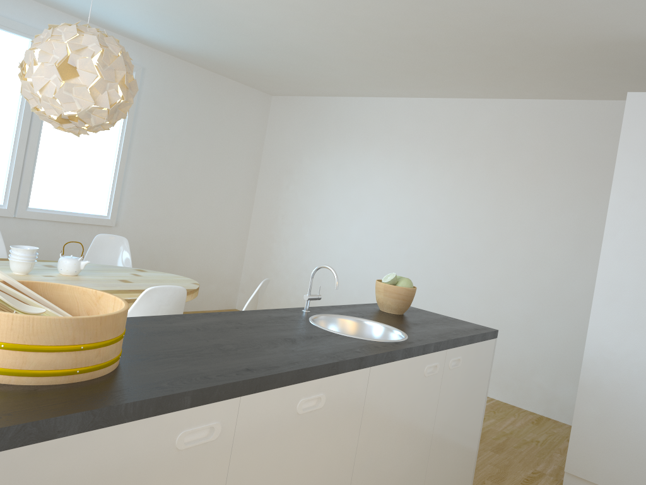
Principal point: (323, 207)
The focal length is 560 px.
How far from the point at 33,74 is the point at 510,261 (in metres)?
4.00

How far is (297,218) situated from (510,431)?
10.8 ft

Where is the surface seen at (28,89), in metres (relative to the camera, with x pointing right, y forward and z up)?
(-1.62, 3.06, 0.64)

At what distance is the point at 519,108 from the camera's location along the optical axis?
5.11m

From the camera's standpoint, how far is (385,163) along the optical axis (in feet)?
19.3

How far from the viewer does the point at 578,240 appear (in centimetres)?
469

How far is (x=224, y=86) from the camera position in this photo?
636cm

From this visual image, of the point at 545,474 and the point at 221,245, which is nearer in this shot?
the point at 545,474

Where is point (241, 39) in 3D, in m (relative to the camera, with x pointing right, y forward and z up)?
(-0.69, 4.73, 1.42)

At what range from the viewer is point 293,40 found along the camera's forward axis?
14.8 ft

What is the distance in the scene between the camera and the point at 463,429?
8.49 ft

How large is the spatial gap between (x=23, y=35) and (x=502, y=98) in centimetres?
419

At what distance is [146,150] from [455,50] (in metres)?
3.23

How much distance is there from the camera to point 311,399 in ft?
5.32

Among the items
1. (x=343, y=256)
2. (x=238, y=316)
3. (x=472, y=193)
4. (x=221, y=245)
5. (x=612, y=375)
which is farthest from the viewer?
(x=221, y=245)

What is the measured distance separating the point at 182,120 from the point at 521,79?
3430 millimetres

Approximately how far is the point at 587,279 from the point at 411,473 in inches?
121

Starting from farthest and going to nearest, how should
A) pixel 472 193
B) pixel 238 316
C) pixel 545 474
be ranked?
pixel 472 193 > pixel 545 474 > pixel 238 316

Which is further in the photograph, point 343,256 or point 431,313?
point 343,256

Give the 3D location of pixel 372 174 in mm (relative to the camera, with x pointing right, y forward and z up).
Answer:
(531, 5982, 349)

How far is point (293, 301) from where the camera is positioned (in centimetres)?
644

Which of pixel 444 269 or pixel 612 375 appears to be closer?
pixel 612 375

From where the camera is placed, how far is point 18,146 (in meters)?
4.64
